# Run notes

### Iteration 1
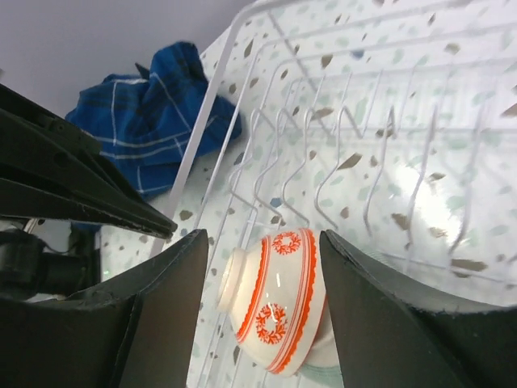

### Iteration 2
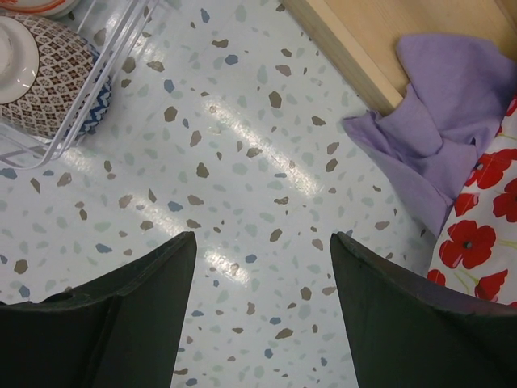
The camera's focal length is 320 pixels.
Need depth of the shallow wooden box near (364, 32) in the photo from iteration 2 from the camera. 15.6 inches
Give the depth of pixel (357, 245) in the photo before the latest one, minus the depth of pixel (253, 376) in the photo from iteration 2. -6.7 inches
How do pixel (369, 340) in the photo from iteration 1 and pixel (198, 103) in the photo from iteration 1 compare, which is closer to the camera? pixel (369, 340) in the photo from iteration 1
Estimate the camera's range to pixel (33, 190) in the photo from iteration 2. 14.6 inches
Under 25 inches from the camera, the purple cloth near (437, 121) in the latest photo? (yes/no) yes
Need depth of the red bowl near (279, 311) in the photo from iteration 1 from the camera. 7.9 inches
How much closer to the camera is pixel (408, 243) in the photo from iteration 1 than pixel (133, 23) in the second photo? 3.6 inches
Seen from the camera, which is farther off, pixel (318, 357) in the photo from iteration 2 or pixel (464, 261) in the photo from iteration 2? pixel (318, 357) in the photo from iteration 2
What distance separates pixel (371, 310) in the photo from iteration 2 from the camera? 3.7 inches
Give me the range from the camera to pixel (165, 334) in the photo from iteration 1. 3.5 inches
